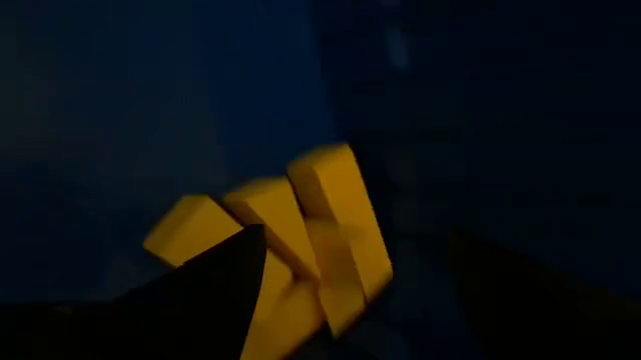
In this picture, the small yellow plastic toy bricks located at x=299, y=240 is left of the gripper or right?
Hmm, left.
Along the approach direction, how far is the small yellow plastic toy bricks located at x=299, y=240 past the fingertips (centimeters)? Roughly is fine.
I'd say 4 cm.
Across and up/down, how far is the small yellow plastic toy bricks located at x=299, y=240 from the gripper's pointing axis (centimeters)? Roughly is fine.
Move the gripper 2 cm to the left and 3 cm down.
